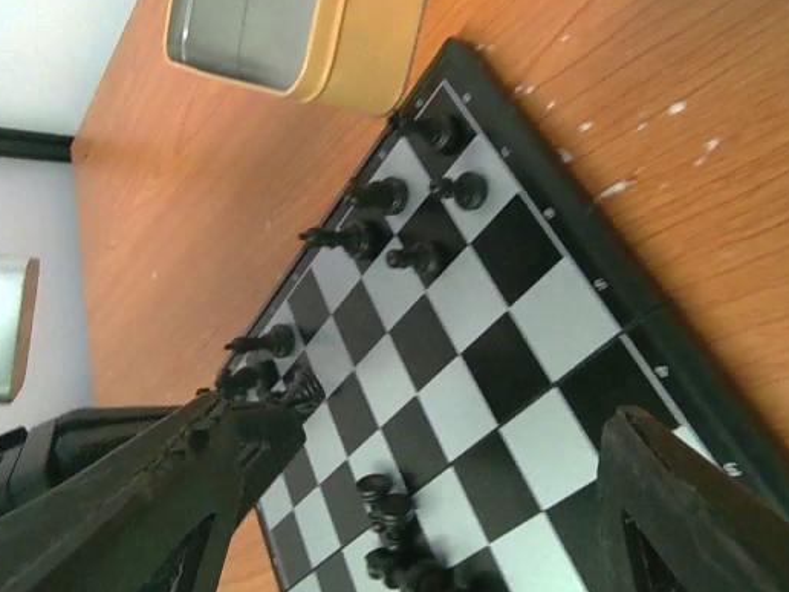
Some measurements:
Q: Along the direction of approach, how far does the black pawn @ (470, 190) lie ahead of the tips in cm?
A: 14.3 cm
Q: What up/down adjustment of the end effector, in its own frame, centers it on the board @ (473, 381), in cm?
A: down by 9.1 cm
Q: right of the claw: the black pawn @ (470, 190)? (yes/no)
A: yes
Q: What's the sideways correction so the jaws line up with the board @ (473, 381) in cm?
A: right by 1.9 cm
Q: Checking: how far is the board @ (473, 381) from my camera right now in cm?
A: 23.6 cm
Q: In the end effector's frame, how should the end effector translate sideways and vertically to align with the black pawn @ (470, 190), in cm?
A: right by 1.7 cm and down by 2.3 cm
